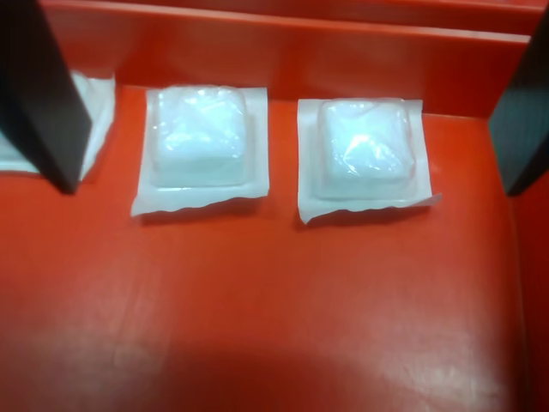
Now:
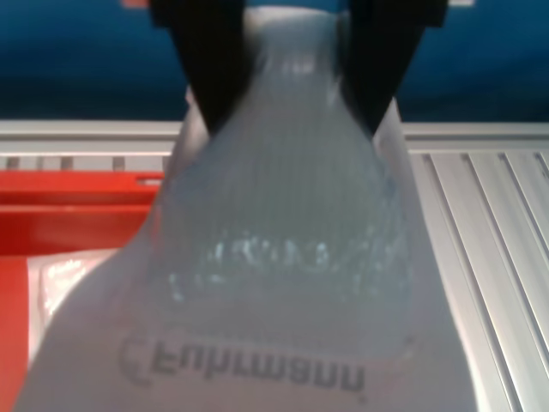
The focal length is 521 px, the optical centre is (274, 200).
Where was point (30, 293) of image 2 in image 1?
[300, 141]
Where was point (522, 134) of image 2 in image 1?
out of view
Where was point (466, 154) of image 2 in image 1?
out of view
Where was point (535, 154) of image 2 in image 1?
out of view
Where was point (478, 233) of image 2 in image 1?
out of view
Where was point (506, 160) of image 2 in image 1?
out of view
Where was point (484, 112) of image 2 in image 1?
out of view
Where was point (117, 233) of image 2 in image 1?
[413, 75]
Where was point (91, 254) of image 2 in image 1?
[376, 101]
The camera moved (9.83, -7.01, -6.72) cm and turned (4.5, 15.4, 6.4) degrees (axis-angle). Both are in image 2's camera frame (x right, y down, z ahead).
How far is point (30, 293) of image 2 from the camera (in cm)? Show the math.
Match in image 1: (300, 141)
Lens distortion: small
Corrected for the turn = (300, 141) rotated by (-4.5, -15.4, -6.4) degrees = (154, 187)
Parallax in x = 154 - 30 = 124 px
Pixels from centre = 154 - 274 = -120 px
Depth = (focal length · move right - pixels from centre · move ahead) / parallax = (521 · 9.83 - (-120) · (-6.72)) / 124 = (5121.43 - 806.4) / 124 = 4315.03 / 124 = 34.8 cm
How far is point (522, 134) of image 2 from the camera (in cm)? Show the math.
Match in image 1: out of view, so can't triangulate
Depth by eye ≈ 53.1 cm
